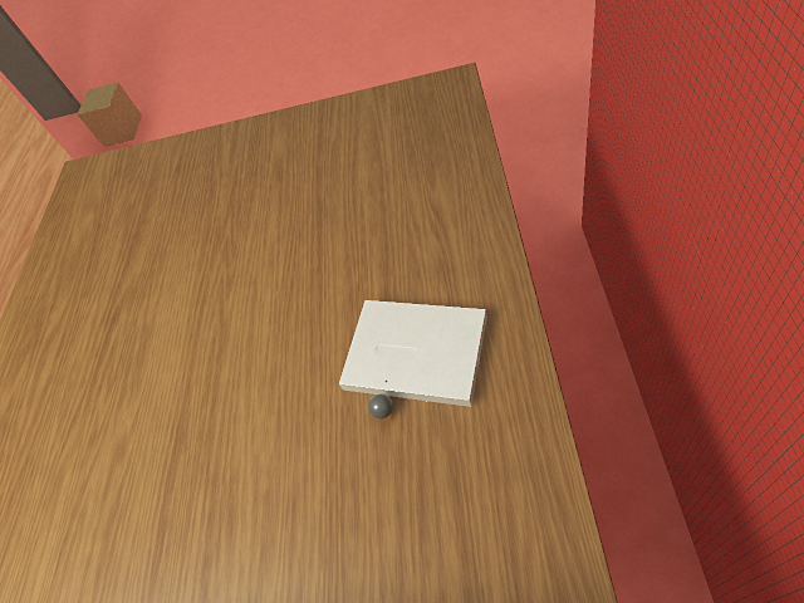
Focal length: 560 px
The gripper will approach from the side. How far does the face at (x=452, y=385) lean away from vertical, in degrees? 90
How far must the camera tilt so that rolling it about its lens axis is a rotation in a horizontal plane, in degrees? 36
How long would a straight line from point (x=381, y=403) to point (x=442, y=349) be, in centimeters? 14
